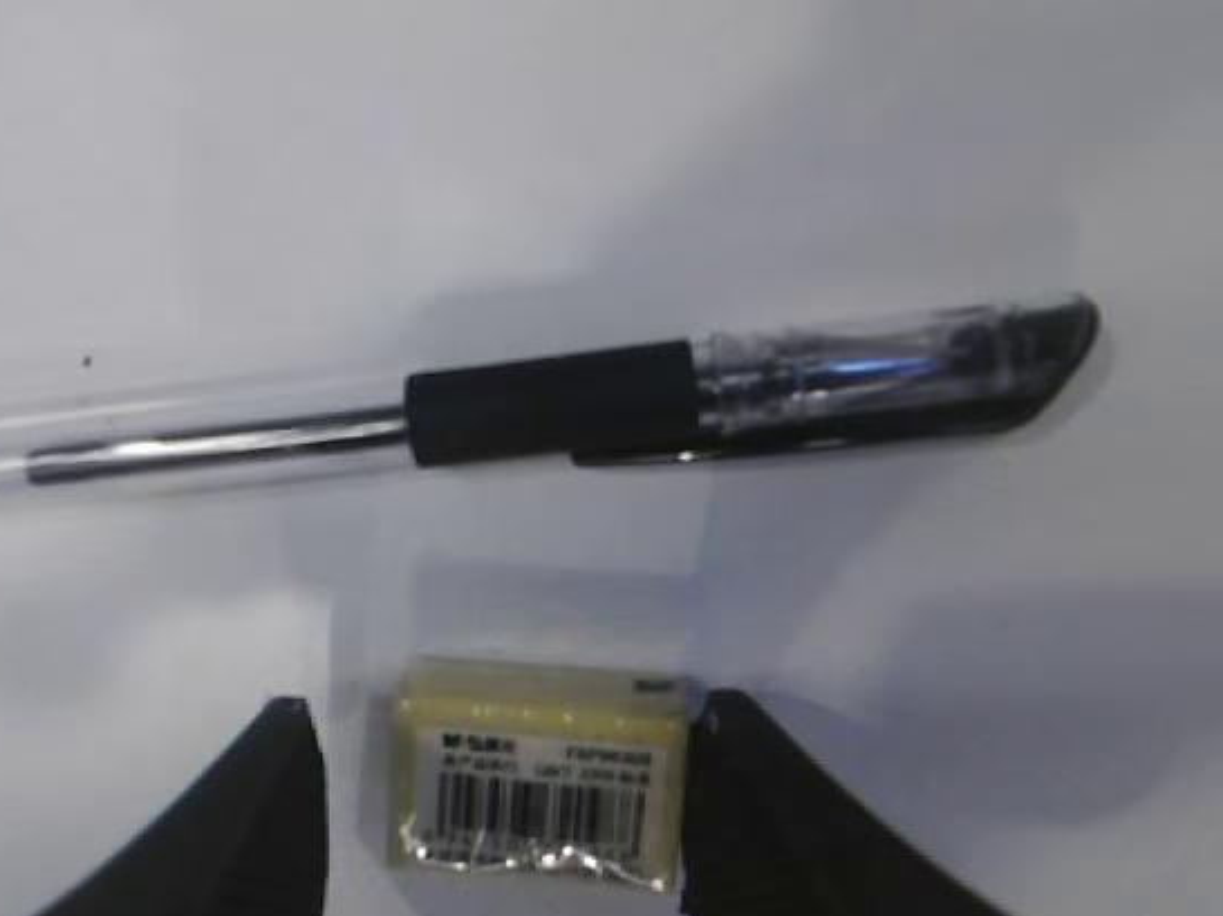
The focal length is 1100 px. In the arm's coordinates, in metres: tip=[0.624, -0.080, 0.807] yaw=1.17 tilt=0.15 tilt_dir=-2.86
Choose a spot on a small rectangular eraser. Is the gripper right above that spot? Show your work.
Small rectangular eraser: pixel (538, 773)
Where the gripper would land: (499, 725)
Error right in the picture ~ 0.006 m
Error up in the picture ~ -0.003 m
Picture right, in the arm's axes = (cos(yaw), sin(yaw)) = (cos(1.17), sin(1.17)) = (0.390, 0.921)
Picture up, in the arm's axes = (-sin(yaw), cos(yaw)) = (-0.921, 0.390)
Move = error right * picture right + error up * picture up = 0.006 * (0.390, 0.921) + (-0.003) * (-0.921, 0.390) = (0.005, 0.004) m
New position = tip + move = (0.624, -0.080) + (0.005, 0.004) = (0.629, -0.076) m
Length of the move = sqrt(0.005**2 + 0.004**2) = 0.006 m
Lined up (within 0.02 m)? 0.006 < 0.02, so yes
